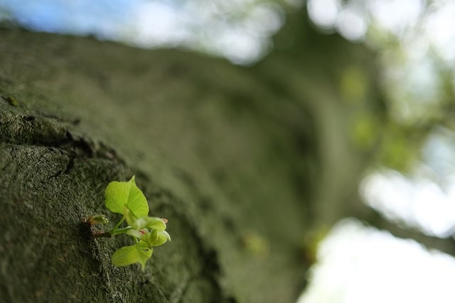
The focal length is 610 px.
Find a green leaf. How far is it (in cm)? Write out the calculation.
Pixel: (126, 198)
Endpoints: (105, 189), (148, 208)
Apparent span = √((148 - 105)² + (208 - 189)²) = 47 px
Actual span ≈ 3.1 cm
Depth = focal length · actual span / apparent span = 610 · 3.1 / 47 = 40.2 cm
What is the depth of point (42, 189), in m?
0.400
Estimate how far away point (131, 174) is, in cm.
50.9
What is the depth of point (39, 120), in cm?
45.8
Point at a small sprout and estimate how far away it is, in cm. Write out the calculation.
Pixel: (135, 223)
Endpoints: (115, 181), (144, 268)
Apparent span = √((144 - 115)² + (268 - 181)²) = 92 px
Actual span ≈ 6.1 cm
Depth = focal length · actual span / apparent span = 610 · 6.1 / 92 = 40.4 cm
